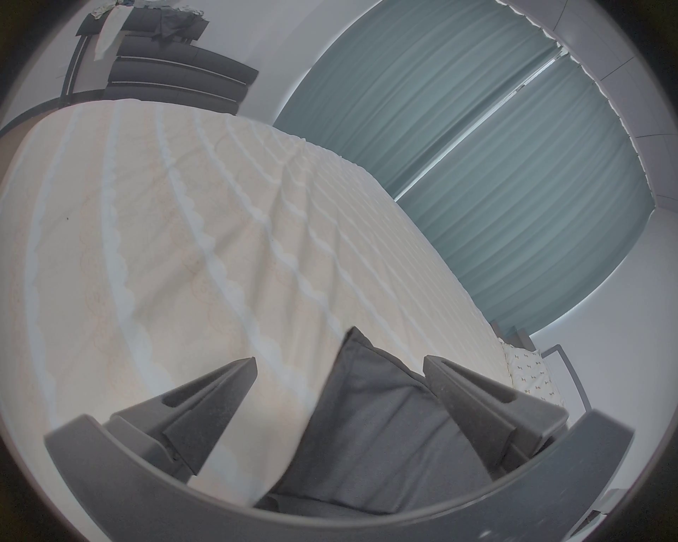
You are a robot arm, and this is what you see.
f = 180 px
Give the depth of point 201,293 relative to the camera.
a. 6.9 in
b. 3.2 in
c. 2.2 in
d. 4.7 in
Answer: d.
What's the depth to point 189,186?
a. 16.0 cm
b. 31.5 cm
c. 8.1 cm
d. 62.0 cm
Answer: a.
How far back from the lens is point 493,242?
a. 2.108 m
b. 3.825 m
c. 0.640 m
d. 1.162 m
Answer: d.
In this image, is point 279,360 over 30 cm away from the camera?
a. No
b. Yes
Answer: a.
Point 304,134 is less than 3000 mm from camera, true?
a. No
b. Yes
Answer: b.
